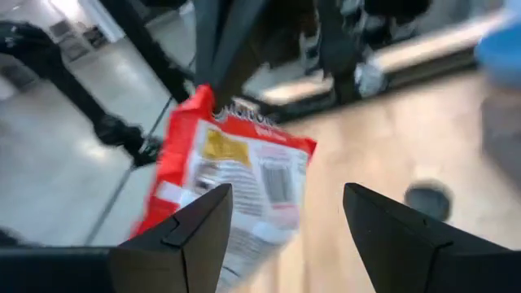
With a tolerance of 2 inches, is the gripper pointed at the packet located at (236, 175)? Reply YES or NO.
YES
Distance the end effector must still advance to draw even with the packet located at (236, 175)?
The forward offset of the packet located at (236, 175) from the gripper's fingertips along the tool axis is 1.8 centimeters.
